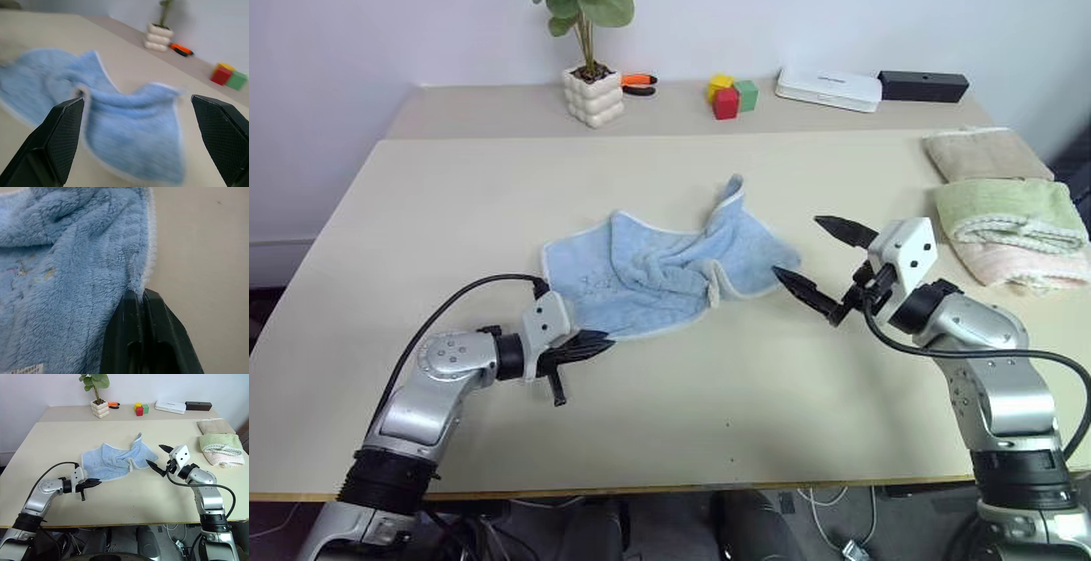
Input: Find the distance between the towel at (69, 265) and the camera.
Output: Around 0.096 m.
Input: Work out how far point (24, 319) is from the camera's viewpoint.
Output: Its depth is about 0.077 m.
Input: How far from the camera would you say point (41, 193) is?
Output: Its depth is about 0.101 m.
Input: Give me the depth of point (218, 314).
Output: Somewhere near 0.089 m.
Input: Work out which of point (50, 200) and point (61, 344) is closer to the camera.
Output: Point (61, 344) is in front.
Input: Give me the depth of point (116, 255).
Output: Depth: 0.104 m.
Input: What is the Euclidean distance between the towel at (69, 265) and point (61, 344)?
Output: Roughly 0.047 m in a straight line.
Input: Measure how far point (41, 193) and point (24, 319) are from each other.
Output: Somewhere around 0.082 m.
